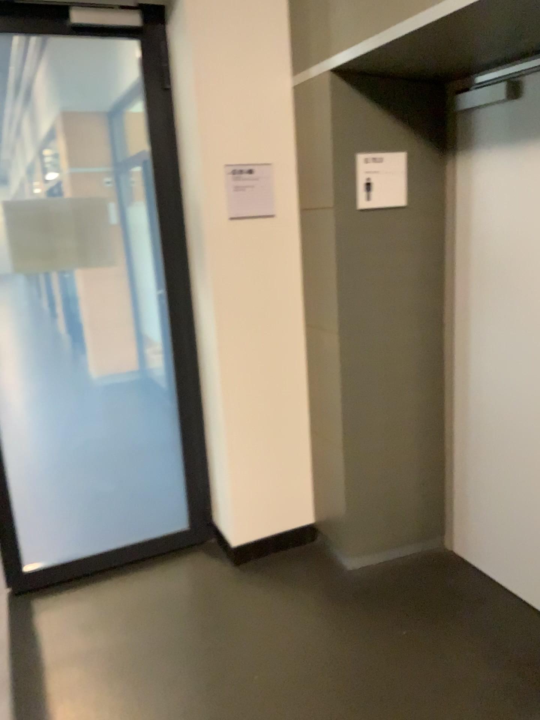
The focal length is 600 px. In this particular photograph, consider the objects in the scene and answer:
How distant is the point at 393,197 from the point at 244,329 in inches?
32.7

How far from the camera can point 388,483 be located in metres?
2.70

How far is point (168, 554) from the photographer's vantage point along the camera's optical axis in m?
2.93

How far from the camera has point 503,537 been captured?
247 centimetres

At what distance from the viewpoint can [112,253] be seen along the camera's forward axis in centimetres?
263

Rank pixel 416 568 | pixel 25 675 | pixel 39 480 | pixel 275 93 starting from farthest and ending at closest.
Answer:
1. pixel 39 480
2. pixel 416 568
3. pixel 275 93
4. pixel 25 675

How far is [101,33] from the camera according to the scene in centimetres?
245

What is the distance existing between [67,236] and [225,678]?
1.83m

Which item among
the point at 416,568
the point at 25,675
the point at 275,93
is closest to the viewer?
the point at 25,675

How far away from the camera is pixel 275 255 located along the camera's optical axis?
8.68 ft

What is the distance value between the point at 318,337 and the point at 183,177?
36.9 inches

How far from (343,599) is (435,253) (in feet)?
4.93

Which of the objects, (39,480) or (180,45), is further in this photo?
(39,480)

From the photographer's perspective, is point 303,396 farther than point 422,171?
Yes

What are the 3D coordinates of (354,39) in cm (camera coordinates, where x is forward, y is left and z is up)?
(203, -29, 105)

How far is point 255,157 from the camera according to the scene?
99.6 inches

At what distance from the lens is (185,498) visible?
2965 mm

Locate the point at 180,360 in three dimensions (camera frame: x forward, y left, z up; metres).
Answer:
(2.85, 0.42, -0.04)

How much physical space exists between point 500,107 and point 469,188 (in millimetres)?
324

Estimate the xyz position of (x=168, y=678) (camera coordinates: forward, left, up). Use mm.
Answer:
(2145, 355, -1157)

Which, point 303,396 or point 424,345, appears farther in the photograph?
point 303,396

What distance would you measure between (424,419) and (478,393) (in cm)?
28

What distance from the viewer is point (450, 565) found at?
272 centimetres
